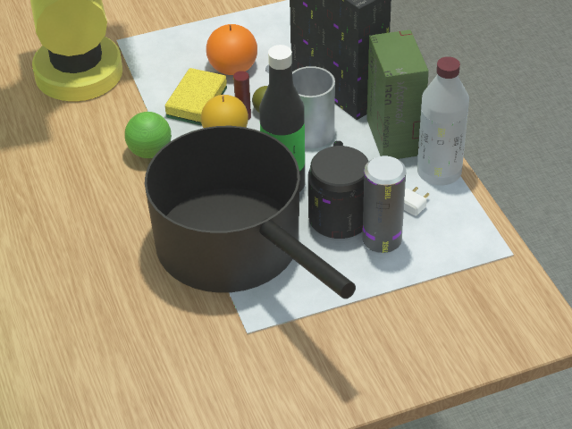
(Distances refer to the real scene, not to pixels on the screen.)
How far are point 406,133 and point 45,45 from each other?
540mm

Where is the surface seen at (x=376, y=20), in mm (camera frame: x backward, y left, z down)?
(-1797, -127, -271)

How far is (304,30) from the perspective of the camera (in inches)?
74.77

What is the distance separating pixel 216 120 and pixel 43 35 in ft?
0.93

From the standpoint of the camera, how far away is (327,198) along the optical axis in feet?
5.50

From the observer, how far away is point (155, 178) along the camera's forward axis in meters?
1.70

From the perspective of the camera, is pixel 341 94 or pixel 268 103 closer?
pixel 268 103

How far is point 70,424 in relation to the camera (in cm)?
153.0

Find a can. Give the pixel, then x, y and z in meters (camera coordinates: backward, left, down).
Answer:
(383, 204), at (-1.641, -0.125, -0.013)

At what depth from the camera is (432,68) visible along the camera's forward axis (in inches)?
132.52

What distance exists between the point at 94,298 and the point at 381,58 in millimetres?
503

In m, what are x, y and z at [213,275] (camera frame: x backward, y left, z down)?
(-1.645, 0.093, 0.078)

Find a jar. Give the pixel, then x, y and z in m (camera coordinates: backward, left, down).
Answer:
(337,191), at (-1.667, -0.067, -0.030)

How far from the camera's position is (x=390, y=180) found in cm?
161.7

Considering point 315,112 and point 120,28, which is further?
point 120,28

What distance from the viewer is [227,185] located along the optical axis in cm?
179.6

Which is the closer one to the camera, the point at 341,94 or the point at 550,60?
the point at 341,94

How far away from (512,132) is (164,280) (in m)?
1.68

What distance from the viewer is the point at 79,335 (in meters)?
1.63
